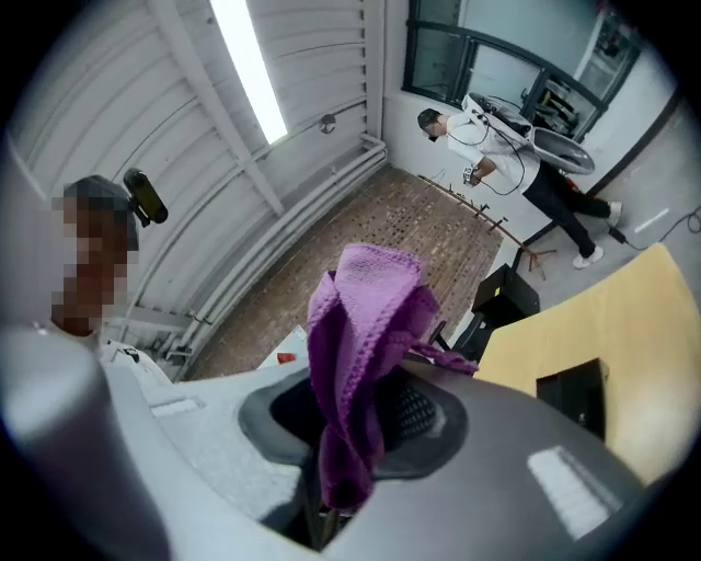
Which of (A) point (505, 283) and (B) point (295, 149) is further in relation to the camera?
(B) point (295, 149)

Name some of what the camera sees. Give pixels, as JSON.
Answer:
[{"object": "cloth", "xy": [358, 328]}]

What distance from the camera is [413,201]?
219.9cm

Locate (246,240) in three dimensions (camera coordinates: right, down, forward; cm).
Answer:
(-137.5, -47.3, 186.6)

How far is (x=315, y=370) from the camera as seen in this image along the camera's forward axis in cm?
6.6

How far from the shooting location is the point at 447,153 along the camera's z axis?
1.711m

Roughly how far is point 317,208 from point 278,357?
5.753 ft

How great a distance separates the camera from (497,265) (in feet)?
5.923

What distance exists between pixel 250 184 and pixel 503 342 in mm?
2267

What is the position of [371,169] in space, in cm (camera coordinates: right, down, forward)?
(26.0, -168.5, 230.1)

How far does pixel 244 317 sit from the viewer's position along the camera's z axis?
1821 mm

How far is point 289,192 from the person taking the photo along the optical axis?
1.925 m

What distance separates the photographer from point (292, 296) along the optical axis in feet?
6.109

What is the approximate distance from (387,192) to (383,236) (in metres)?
0.783

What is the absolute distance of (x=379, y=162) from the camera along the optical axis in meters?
2.304

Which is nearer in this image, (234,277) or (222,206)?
(222,206)

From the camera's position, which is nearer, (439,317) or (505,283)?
(505,283)

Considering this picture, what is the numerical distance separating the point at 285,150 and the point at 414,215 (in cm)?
178.9
